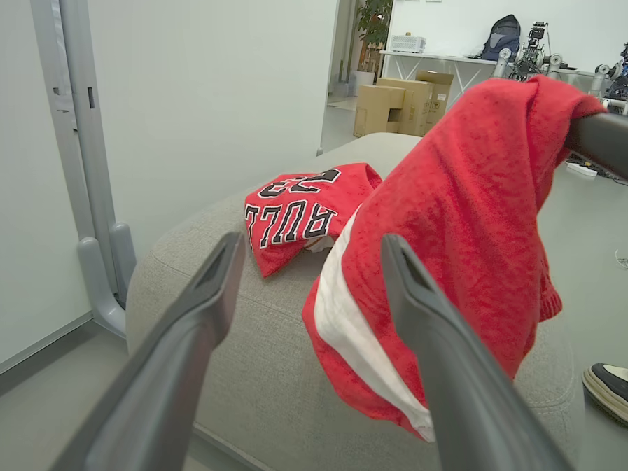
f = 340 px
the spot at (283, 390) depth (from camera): 34.9 cm
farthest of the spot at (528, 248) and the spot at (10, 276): the spot at (10, 276)
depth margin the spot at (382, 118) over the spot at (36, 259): 213.0 cm
